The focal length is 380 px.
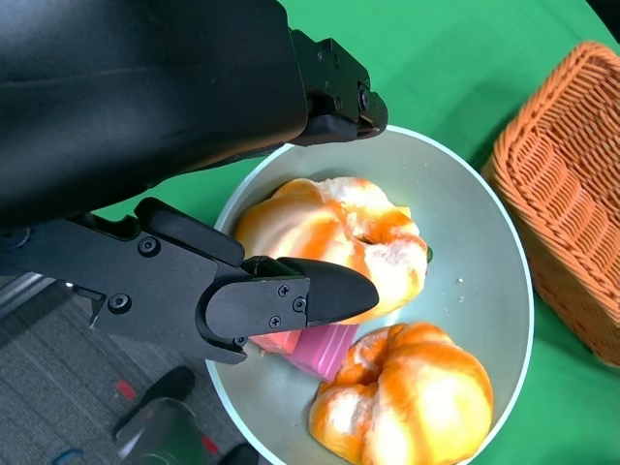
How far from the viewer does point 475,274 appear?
0.253 meters

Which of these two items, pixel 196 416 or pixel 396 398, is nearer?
pixel 396 398

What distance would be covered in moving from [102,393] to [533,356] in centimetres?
81.7

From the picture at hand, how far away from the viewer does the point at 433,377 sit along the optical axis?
191 mm

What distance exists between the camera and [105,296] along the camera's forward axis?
0.091 meters

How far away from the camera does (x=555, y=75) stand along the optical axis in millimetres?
295

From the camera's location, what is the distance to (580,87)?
0.339m

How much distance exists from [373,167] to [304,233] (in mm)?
71

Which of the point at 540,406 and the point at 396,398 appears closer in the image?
the point at 396,398

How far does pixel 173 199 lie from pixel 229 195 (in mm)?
40

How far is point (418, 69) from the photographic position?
360 mm

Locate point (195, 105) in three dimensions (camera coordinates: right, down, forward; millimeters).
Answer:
(-23, -25, 73)

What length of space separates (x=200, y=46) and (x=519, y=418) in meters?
0.382

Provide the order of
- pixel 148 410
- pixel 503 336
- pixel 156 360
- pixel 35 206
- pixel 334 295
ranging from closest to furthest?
pixel 35 206 → pixel 334 295 → pixel 503 336 → pixel 148 410 → pixel 156 360

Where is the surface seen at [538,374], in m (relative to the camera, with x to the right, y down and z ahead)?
(0.202, 0.129, 0.342)

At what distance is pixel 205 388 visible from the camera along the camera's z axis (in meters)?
0.866

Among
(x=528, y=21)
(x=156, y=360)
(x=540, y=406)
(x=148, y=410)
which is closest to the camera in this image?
(x=540, y=406)

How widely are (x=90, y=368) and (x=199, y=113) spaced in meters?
0.902

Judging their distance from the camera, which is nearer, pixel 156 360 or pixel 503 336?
pixel 503 336

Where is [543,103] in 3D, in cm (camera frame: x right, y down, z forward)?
(17.2, -9.8, 28.3)

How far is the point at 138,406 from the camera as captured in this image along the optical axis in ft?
2.627

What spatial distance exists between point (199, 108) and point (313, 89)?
0.051 metres

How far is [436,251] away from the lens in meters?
0.270
